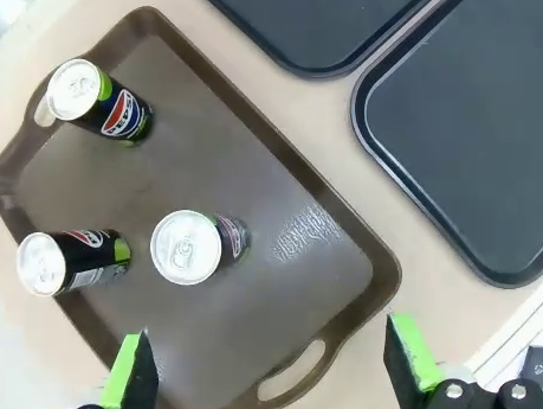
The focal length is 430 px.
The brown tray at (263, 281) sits 40 centimeters from the camera.
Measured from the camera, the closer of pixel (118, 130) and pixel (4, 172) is pixel (118, 130).
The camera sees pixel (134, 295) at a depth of 42 centimeters.
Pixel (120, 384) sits 11 centimeters from the camera.
